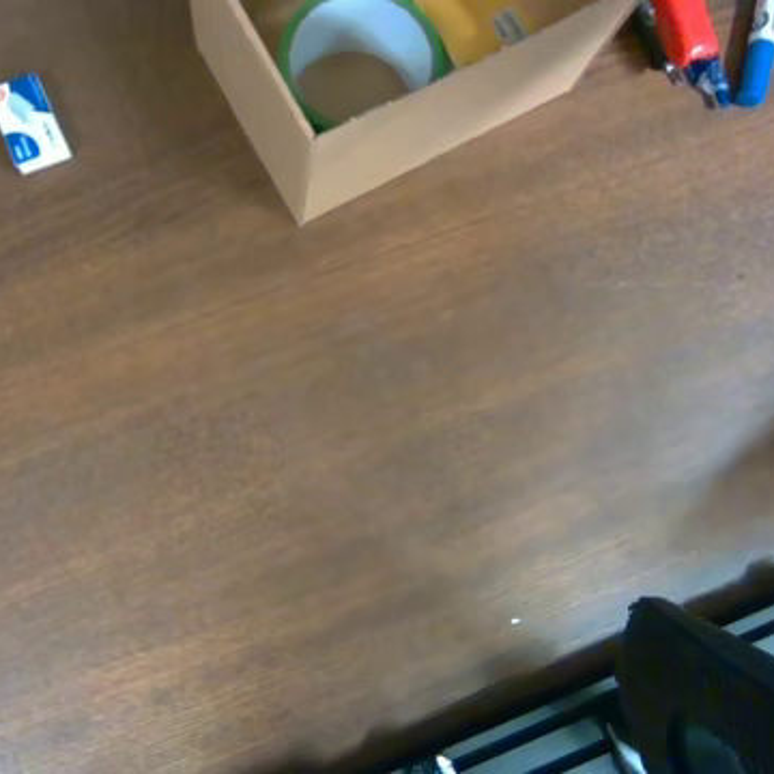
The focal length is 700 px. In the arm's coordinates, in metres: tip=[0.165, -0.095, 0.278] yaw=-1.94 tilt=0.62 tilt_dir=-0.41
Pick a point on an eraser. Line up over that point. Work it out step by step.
Eraser: at (18, 99)
Going straight down, the gripper lands at: (271, 537)
Offset right in the picture ≈ -0.150 m
Offset up in the picture ≈ 0.246 m
Picture right, in the arm's axes = (cos(yaw), sin(yaw)) = (cos(-1.94), sin(-1.94)) = (-0.361, -0.933)
Picture up, in the arm's axes = (-sin(yaw), cos(yaw)) = (0.933, -0.361)
Move = offset right × picture right + offset up × picture up = -0.150 × (-0.361, -0.933) + 0.246 × (0.933, -0.361) = (0.284, 0.051) m
Target = tip + move = (0.165, -0.095) + (0.284, 0.051) = (0.449, -0.044) m
Length of the move = √(0.284² + 0.051²) = 0.289 m
Lined up before the move (within 0.02 m)? 0.289 ≥ 0.02, so no
